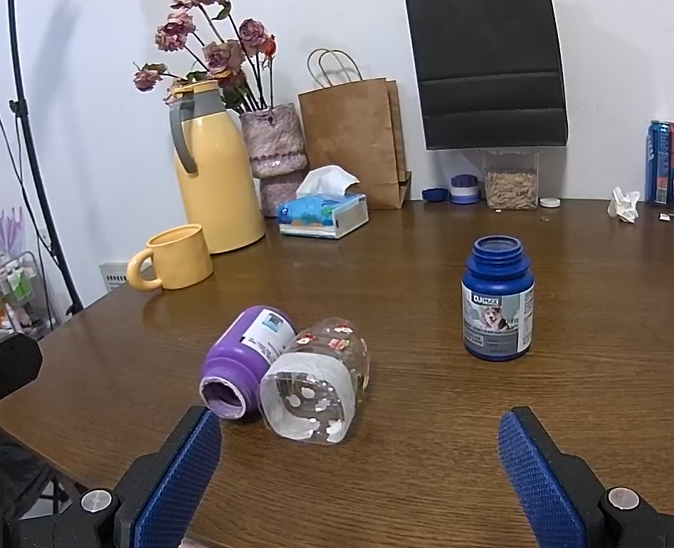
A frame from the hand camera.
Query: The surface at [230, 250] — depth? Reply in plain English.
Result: I'd say 77.5 cm.
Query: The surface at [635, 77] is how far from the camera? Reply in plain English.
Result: Estimated at 63.5 cm.
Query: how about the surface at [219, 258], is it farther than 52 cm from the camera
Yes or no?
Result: Yes.
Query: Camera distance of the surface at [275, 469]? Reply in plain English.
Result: The depth is 28.9 cm.
